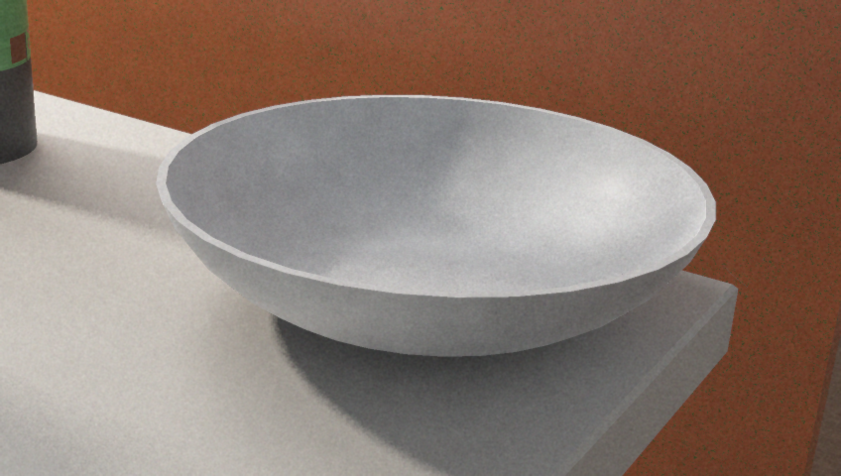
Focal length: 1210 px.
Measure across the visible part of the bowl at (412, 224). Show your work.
True size ≈ 16.1 cm
Edge pixels: (166, 209), (702, 242)
Size in pixels = sqrt((702 - 166)^2 + (242 - 209)^2) = 537 px
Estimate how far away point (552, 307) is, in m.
0.329
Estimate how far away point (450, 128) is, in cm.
48.3
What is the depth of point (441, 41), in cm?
65.8
